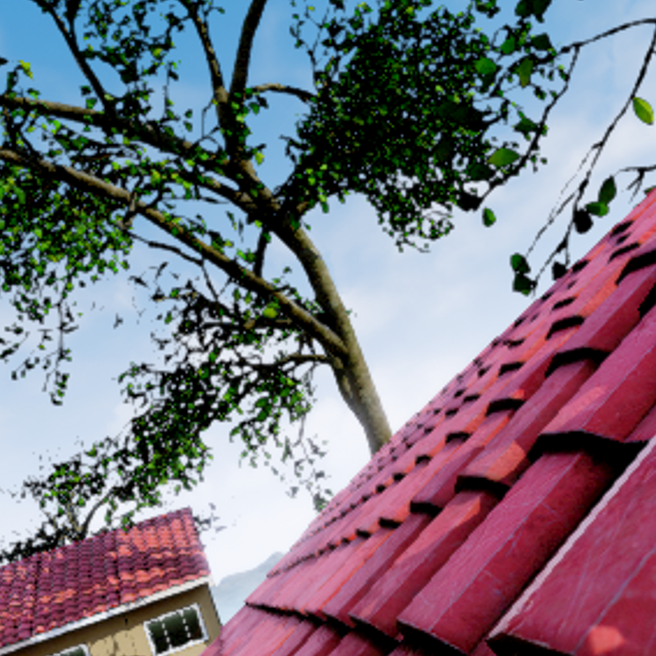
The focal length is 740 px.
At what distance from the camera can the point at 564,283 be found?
4753mm

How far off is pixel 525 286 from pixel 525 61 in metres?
1.60

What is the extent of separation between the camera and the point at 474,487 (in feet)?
6.35

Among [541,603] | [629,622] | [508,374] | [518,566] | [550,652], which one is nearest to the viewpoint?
[629,622]

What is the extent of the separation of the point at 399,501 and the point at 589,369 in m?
1.23

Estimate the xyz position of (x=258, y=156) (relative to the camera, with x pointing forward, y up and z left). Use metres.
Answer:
(14.60, 2.98, 1.17)

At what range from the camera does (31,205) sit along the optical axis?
22318mm

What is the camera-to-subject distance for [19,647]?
2503cm

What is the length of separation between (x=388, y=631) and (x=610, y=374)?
79 centimetres

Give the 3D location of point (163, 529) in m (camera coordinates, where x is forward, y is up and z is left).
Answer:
(30.86, -8.58, 6.77)

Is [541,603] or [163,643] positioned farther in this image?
[163,643]

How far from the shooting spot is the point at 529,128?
5545mm

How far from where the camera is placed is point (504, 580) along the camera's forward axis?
1.21m

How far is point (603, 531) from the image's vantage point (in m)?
0.84

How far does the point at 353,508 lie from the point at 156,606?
77.9ft

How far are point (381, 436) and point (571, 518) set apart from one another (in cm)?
2340

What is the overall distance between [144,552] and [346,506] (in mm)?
25638

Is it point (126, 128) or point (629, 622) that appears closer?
point (629, 622)

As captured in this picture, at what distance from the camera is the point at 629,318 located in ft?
6.76

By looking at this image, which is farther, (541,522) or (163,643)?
(163,643)

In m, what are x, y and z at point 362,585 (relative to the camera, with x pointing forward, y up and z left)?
(2.27, -0.83, -0.11)

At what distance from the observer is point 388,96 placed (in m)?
18.9

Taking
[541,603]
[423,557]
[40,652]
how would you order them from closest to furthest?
[541,603] < [423,557] < [40,652]
